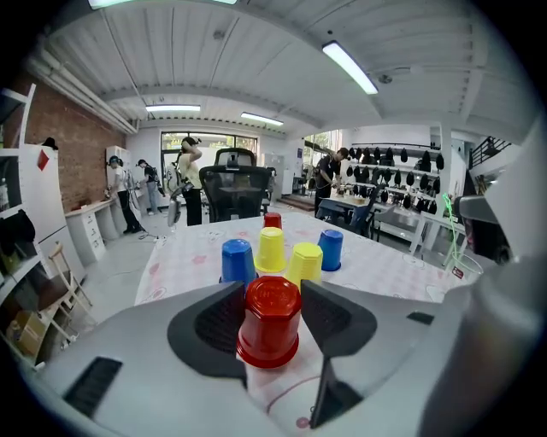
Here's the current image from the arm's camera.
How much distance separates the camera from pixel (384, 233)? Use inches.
About 94.9 inches.

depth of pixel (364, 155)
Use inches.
About 92.3 inches.

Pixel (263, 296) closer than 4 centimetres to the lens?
No.

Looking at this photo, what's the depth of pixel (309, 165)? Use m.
About 5.752 metres.

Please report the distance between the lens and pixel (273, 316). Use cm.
About 7.6 centimetres.

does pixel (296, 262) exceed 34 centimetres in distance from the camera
No.

